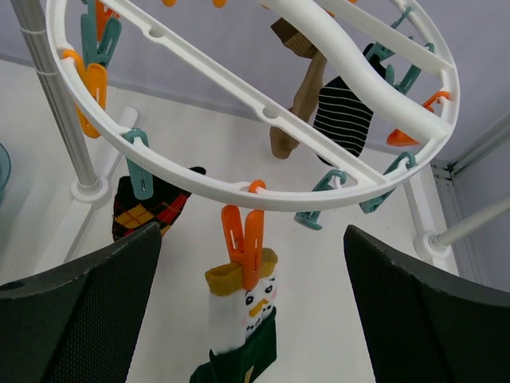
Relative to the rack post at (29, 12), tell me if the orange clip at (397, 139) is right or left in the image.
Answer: right
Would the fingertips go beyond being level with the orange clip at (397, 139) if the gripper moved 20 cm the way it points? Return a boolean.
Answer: true
